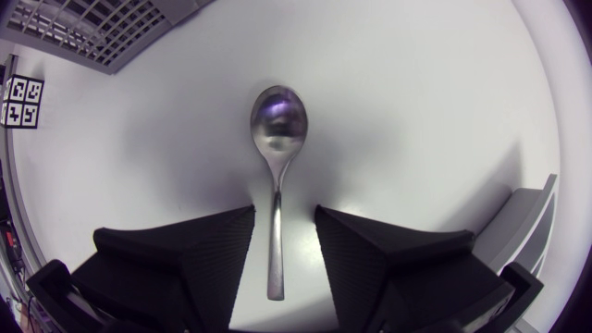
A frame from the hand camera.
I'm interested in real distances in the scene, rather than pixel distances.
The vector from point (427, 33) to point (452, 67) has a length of 3.1 cm.
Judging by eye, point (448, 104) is 11.2 cm from the camera.
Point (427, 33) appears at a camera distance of 10.9 cm.
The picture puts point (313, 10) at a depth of 10.8 cm.
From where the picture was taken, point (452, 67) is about 11.1 cm away.
